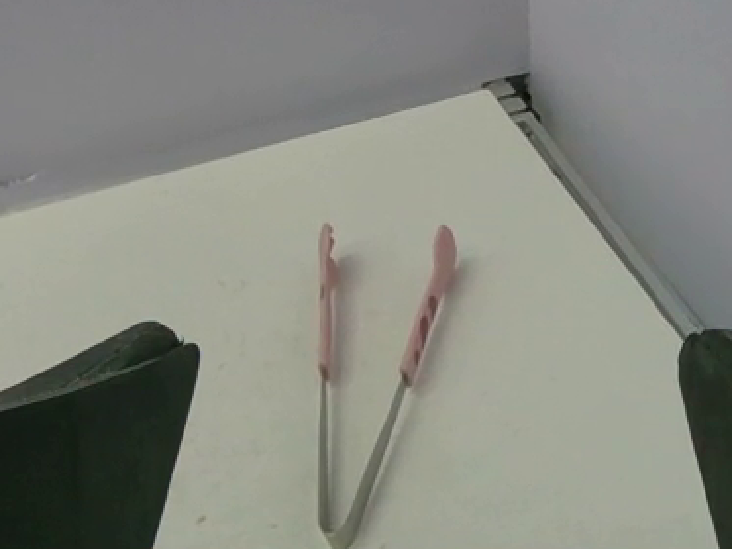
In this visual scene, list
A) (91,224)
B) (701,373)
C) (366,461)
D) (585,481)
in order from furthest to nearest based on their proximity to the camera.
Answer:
(91,224)
(366,461)
(585,481)
(701,373)

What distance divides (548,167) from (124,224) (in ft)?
1.144

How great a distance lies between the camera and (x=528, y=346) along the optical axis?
0.547 m

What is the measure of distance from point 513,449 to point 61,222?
43.6cm

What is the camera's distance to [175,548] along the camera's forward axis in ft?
1.590

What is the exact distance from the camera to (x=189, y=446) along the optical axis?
1.756 feet

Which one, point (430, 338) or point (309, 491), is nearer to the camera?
point (309, 491)

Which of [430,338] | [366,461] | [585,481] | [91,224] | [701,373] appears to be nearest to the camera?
[701,373]

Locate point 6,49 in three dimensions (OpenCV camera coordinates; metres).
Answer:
(-0.285, -0.180, 0.700)

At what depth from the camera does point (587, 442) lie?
0.487 meters

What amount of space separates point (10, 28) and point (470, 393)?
0.465 meters

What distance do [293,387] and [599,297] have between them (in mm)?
212

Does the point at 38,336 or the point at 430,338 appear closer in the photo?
the point at 430,338

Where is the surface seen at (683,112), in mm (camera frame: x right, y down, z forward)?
(215, -109, 554)

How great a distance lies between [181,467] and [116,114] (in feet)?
1.182

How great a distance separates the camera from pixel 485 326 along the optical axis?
567 mm

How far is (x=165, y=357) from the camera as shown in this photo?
5.61 inches

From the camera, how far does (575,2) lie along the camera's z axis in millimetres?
671

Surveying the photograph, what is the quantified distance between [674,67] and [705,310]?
17.8 centimetres

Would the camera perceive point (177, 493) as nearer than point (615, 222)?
Yes

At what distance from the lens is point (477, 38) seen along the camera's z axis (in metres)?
0.786

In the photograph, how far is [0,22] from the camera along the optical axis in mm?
684

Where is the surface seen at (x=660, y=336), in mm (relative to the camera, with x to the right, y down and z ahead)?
(189, 40, 534)
